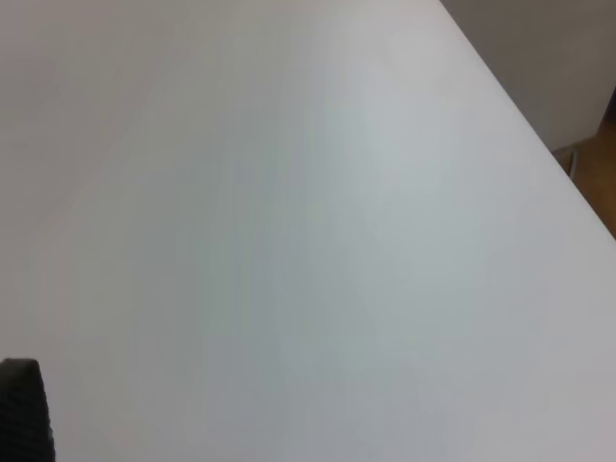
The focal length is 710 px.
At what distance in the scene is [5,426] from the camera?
104mm

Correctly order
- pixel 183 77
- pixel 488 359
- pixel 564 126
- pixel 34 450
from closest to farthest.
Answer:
pixel 34 450 → pixel 488 359 → pixel 183 77 → pixel 564 126

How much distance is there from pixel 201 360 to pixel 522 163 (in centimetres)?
23.1

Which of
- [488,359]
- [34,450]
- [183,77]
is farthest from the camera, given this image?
[183,77]

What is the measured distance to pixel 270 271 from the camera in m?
0.400

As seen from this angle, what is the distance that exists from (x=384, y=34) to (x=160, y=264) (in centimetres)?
24.7

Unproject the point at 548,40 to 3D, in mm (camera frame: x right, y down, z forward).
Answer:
(356, -282, 1062)

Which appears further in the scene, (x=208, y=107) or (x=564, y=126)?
(x=564, y=126)

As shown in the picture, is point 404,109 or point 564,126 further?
point 564,126

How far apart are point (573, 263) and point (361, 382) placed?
0.464ft

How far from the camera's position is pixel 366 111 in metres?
0.478

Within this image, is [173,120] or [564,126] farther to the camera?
[564,126]

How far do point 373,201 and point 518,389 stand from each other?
140mm

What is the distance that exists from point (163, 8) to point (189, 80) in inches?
3.37

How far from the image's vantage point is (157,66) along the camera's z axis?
0.511 meters

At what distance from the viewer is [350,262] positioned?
0.403m

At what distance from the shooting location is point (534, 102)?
3.879ft

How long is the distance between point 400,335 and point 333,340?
35 millimetres

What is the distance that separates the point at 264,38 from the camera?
1.735 feet

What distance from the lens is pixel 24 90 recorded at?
0.496 metres

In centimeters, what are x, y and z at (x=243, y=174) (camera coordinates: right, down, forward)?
(-4.0, -3.5, 44.6)

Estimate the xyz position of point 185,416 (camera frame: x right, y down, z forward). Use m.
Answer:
(-0.059, 0.090, 0.349)

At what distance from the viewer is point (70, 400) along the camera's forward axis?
35.6 centimetres
